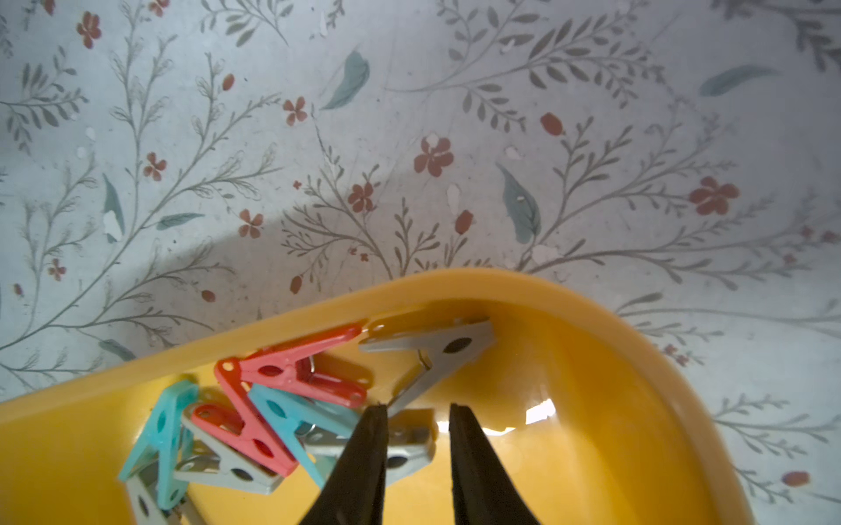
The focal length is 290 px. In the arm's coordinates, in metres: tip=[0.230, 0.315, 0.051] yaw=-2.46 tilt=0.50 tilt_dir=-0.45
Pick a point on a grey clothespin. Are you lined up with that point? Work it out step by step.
Grey clothespin: pixel (448, 348)
Spot straight below the gripper: (433, 386)
Offset right in the picture ~ 0.006 m
Offset up in the picture ~ 0.016 m
Picture right, in the arm's axes = (cos(yaw), sin(yaw)) = (cos(-2.46), sin(-2.46)) = (-0.777, -0.630)
Picture up, in the arm's axes = (-sin(yaw), cos(yaw)) = (0.630, -0.777)
Move = offset right * picture right + offset up * picture up = 0.006 * (-0.777, -0.630) + 0.016 * (0.630, -0.777) = (0.005, -0.016) m
New position = tip + move = (0.230, 0.315) + (0.005, -0.016) = (0.235, 0.299) m
Length of the move = sqrt(0.005**2 + (-0.016)**2) = 0.017 m
Lined up (within 0.02 m)? 0.017 < 0.02, so yes
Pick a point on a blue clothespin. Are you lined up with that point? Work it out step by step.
Blue clothespin: pixel (162, 438)
Spot straight below the gripper: (433, 386)
Offset right in the picture ~ -0.130 m
Offset up in the picture ~ -0.033 m
Picture right, in the arm's axes = (cos(yaw), sin(yaw)) = (cos(-2.46), sin(-2.46)) = (-0.777, -0.630)
Picture up, in the arm's axes = (-sin(yaw), cos(yaw)) = (0.630, -0.777)
Move = offset right * picture right + offset up * picture up = -0.130 * (-0.777, -0.630) + (-0.033) * (0.630, -0.777) = (0.080, 0.108) m
New position = tip + move = (0.230, 0.315) + (0.080, 0.108) = (0.310, 0.423) m
Length of the move = sqrt(0.080**2 + 0.108**2) = 0.134 m
Lined up (within 0.02 m)? 0.134 >= 0.02, so no
